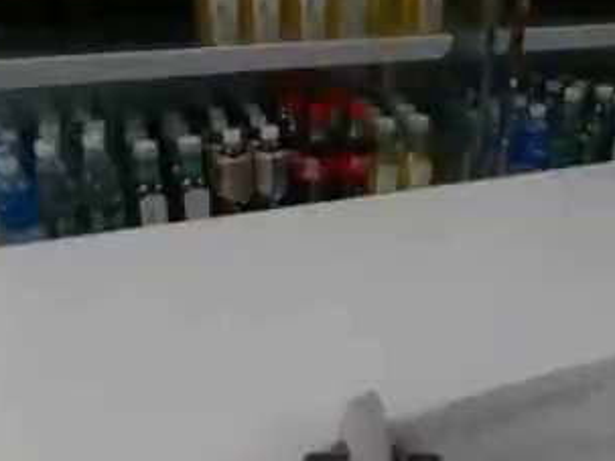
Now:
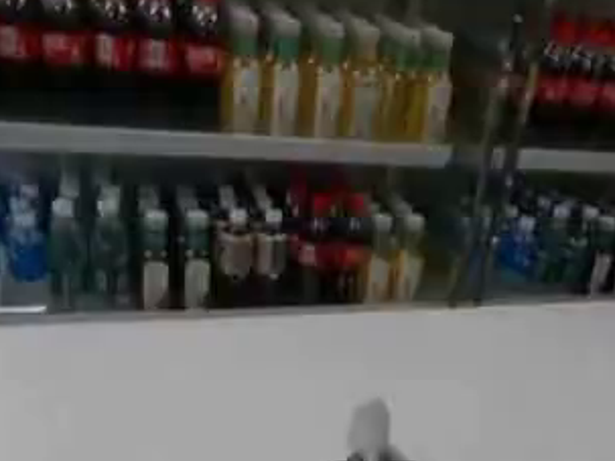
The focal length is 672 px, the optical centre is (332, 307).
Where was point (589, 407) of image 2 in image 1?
out of view
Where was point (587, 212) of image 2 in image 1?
[601, 92]
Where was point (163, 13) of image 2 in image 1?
out of view
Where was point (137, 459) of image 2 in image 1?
[149, 381]
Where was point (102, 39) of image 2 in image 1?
out of view
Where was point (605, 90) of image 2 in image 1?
out of view
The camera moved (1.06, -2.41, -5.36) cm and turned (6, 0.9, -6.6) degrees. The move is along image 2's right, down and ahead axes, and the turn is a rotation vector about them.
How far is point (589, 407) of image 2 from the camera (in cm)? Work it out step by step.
Same point in image 1: out of view, so can't triangulate
Depth by eye ~ 41.2 cm
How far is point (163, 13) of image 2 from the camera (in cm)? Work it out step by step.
Same point in image 1: out of view, so can't triangulate
Depth by eye ~ 105.1 cm
